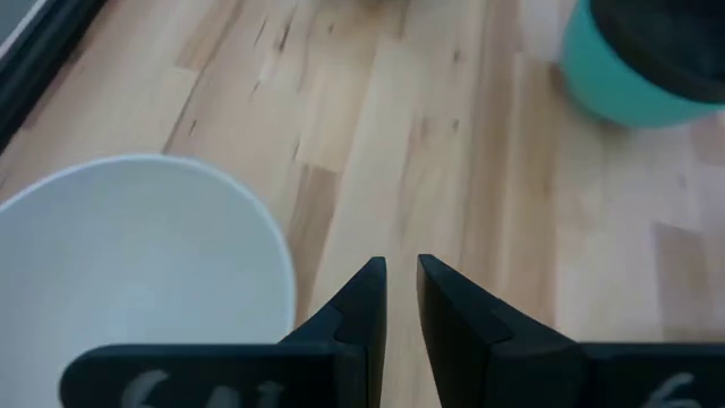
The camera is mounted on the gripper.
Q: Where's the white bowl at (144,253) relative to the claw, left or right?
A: left
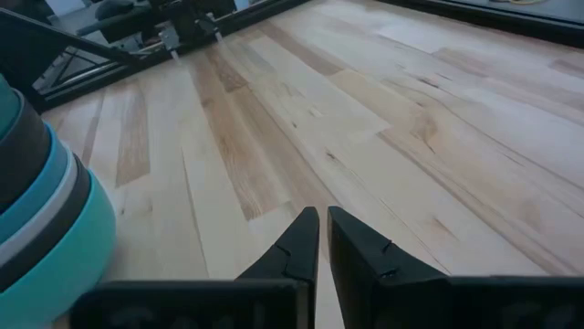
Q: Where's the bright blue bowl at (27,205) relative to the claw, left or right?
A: left
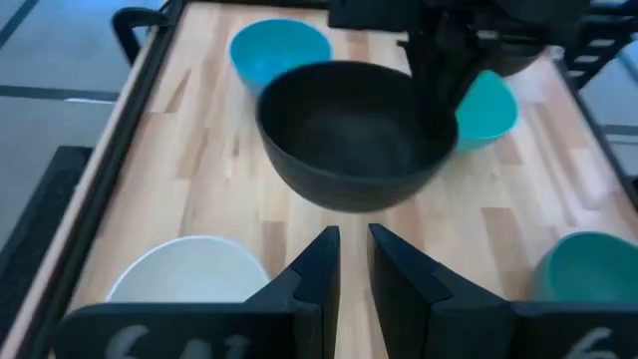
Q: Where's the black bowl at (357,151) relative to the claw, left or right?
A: right
